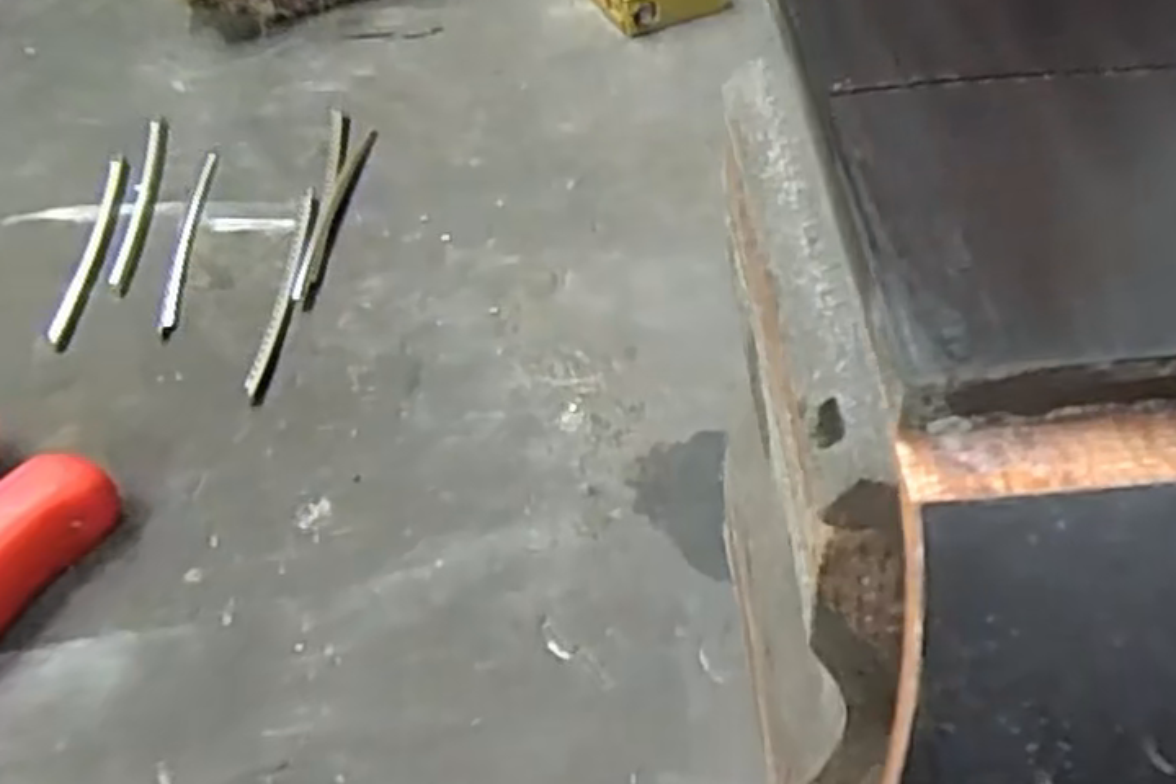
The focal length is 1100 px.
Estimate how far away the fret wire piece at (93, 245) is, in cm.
26.9
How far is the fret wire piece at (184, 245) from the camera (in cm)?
26.9
